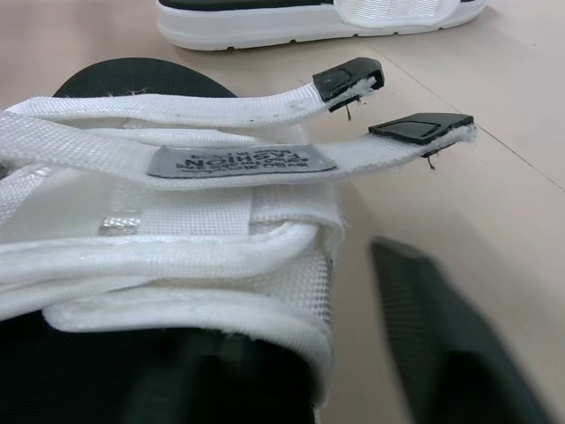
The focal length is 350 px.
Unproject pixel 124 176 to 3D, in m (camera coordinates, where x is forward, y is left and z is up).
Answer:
(0.068, 0.032, 0.007)

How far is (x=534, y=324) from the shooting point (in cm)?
11.6

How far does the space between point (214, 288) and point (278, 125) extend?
2.27 inches

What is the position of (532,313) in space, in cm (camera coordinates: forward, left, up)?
(11.9, -8.6, -3.5)

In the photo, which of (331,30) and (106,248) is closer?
(106,248)

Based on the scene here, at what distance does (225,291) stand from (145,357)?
18 mm

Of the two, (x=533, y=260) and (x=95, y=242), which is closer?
(x=95, y=242)

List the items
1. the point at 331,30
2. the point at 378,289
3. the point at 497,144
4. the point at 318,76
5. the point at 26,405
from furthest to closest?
the point at 331,30 → the point at 497,144 → the point at 318,76 → the point at 378,289 → the point at 26,405

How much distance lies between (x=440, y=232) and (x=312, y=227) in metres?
0.090

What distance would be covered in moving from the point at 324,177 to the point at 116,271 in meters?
0.045

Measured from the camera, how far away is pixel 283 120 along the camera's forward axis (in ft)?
0.327

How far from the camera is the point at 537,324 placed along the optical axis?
116 millimetres

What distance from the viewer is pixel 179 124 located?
9.8cm

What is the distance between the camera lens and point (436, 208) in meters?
0.148

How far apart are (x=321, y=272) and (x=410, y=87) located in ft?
0.624

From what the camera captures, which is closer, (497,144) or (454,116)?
(454,116)

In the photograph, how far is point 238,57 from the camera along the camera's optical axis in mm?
233

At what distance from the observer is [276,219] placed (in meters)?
0.067

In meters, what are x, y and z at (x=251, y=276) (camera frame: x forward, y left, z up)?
(0.061, 0.006, -0.011)

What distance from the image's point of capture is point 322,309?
69 millimetres

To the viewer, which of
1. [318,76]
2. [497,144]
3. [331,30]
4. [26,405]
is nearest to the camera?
[26,405]

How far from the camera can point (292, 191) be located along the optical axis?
7.3 centimetres

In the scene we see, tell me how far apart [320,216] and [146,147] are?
4.4 cm
